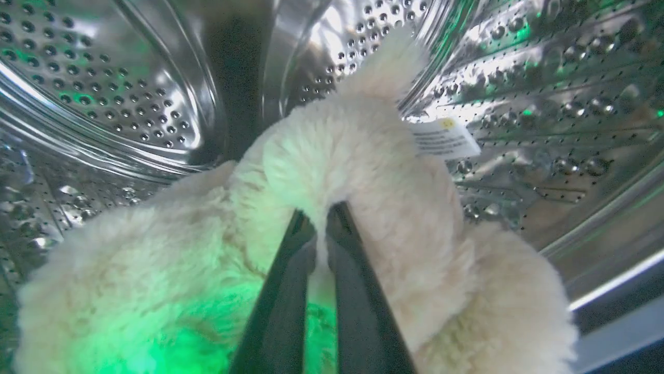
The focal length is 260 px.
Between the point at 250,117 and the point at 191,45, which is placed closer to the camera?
the point at 191,45

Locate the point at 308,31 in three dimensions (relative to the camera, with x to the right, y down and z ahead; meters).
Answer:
(-0.021, -0.155, 0.262)

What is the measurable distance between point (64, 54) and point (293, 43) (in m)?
0.202

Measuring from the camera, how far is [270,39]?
0.258 metres

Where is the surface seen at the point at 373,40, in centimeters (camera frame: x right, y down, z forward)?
(4.9, -15.2, 27.3)

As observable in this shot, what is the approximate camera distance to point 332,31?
266 mm

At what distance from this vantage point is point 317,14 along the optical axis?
253 mm

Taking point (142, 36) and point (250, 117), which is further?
point (250, 117)

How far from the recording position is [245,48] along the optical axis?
25.8 cm

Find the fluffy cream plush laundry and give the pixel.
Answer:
(362, 208)

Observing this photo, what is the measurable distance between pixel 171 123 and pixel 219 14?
5.00 inches

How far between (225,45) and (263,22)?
0.146 feet

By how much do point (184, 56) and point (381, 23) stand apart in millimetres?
204

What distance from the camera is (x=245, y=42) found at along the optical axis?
0.255 meters

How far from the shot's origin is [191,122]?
0.948ft

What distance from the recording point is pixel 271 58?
0.887ft

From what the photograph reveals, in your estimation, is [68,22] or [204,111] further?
[204,111]

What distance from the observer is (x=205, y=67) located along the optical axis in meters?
0.260
